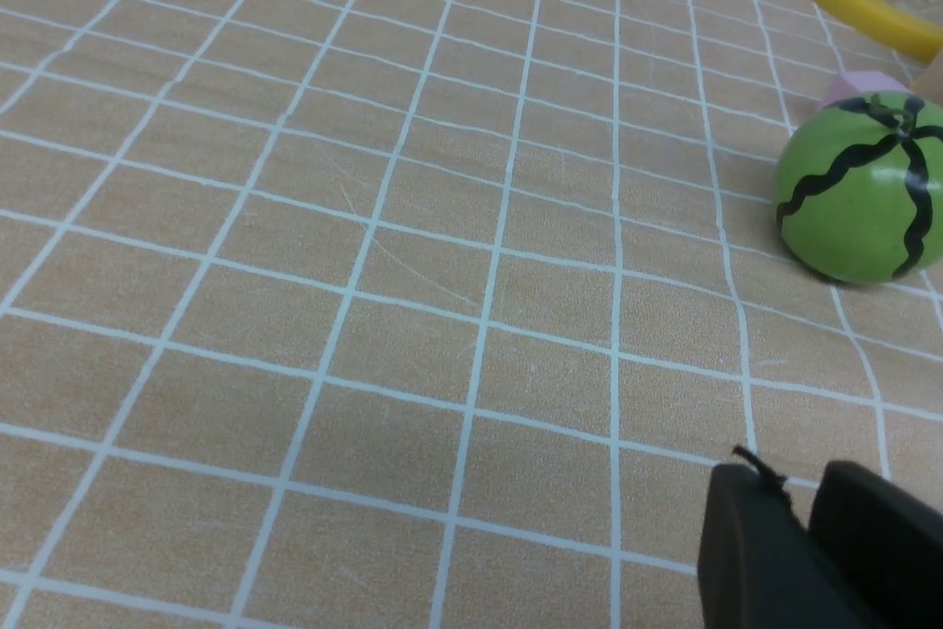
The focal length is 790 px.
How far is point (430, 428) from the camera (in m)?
0.239
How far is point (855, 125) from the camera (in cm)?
29.6
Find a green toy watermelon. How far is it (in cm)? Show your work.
Position in the image: (877, 195)
Opposite edges: (851, 98), (901, 275)
Span in pixels = sqrt((901 - 851)^2 + (275 - 98)^2) = 184 px
Real span: about 7.1 cm
Distance from the camera = focal length * real span / span in pixels = 790 * 7.1 / 184 = 30.5 cm
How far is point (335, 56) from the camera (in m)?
0.371
